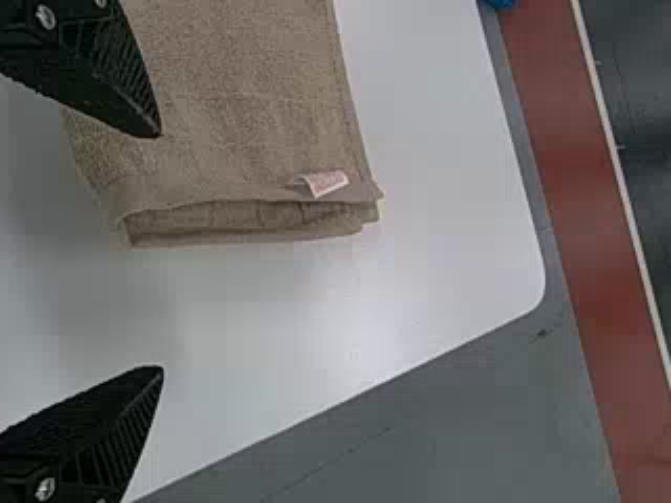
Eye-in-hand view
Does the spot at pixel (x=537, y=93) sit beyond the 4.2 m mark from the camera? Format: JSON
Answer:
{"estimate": false}
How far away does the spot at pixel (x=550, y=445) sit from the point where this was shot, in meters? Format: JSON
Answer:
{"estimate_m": 1.77}
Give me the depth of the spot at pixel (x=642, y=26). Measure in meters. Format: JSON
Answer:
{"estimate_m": 3.28}
